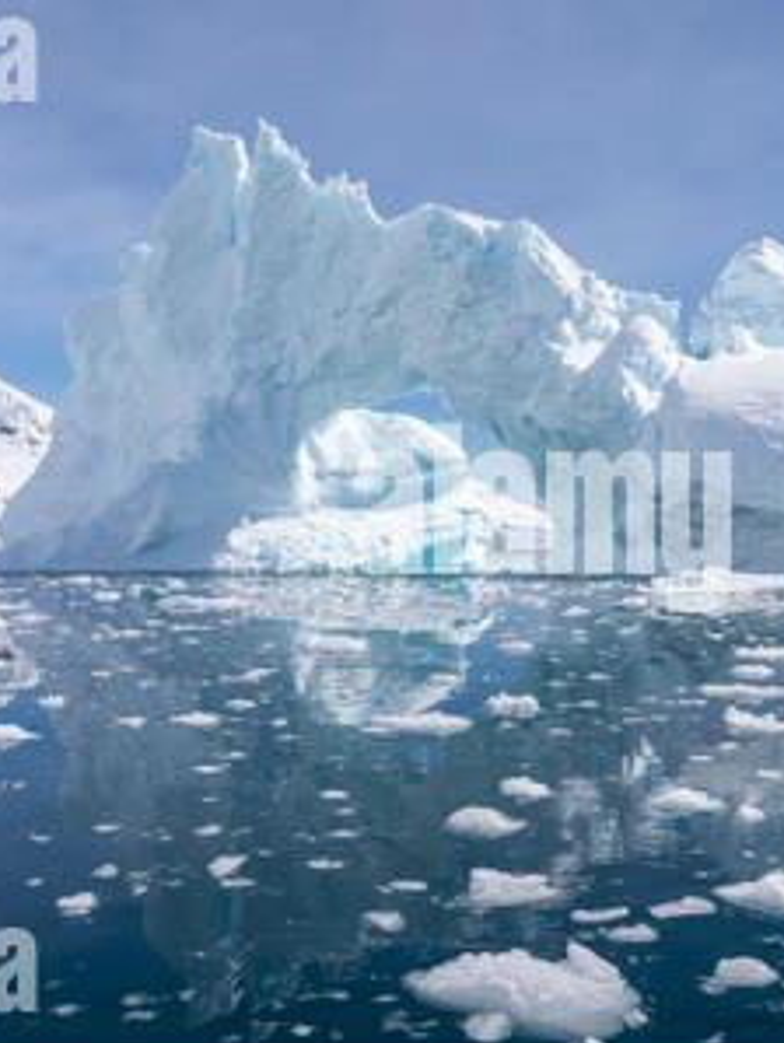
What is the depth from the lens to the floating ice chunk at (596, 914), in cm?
687.1
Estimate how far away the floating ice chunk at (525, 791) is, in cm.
953.1
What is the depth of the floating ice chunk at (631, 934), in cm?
654.5
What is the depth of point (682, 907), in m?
6.992
